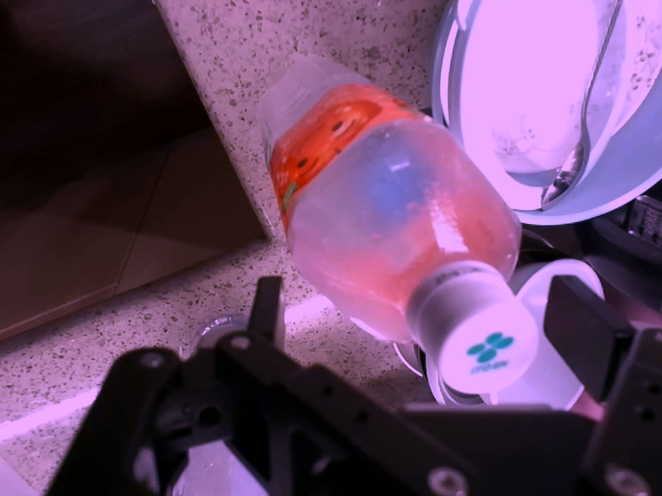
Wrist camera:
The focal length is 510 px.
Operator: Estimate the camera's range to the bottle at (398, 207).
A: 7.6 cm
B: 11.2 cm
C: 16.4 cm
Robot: C
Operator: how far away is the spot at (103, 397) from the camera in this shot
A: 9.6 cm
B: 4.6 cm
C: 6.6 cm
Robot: A
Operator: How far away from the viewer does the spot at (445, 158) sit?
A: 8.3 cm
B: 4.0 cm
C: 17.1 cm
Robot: C
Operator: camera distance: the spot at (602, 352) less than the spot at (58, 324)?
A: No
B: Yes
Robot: B
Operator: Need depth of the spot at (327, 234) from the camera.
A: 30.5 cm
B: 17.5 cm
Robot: B
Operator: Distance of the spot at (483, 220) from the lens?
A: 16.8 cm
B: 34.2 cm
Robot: A
